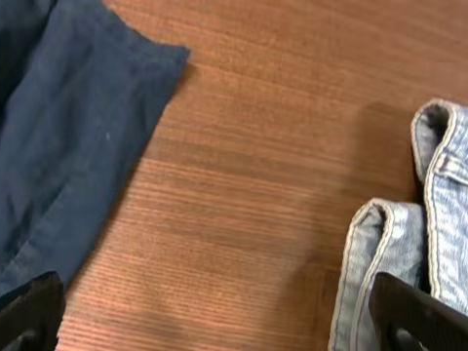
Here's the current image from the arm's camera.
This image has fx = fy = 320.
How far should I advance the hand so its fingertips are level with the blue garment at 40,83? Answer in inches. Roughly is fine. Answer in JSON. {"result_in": 4}
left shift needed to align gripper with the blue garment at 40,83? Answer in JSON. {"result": true}
